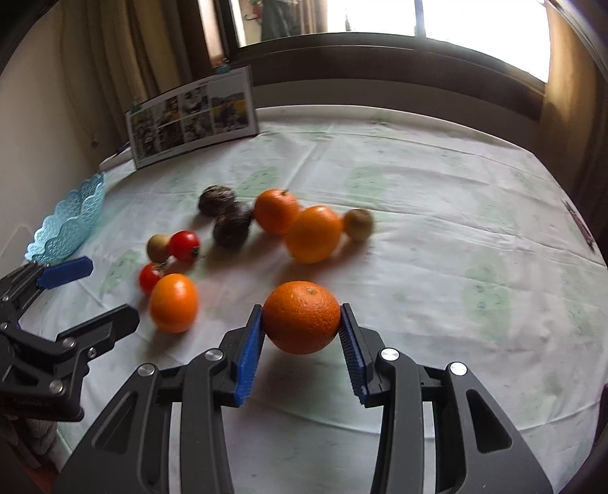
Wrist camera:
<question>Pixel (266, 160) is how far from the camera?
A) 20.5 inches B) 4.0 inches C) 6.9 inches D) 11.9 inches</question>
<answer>D)</answer>
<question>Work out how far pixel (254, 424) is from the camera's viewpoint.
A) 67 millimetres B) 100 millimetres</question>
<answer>B)</answer>
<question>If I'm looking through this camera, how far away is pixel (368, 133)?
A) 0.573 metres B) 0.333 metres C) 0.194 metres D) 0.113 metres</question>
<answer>B)</answer>
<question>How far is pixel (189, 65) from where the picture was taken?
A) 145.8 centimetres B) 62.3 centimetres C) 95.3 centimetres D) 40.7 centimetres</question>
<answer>B)</answer>
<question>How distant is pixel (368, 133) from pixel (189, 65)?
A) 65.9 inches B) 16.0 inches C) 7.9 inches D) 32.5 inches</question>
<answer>D)</answer>
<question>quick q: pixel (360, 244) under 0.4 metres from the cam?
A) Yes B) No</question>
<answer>A)</answer>
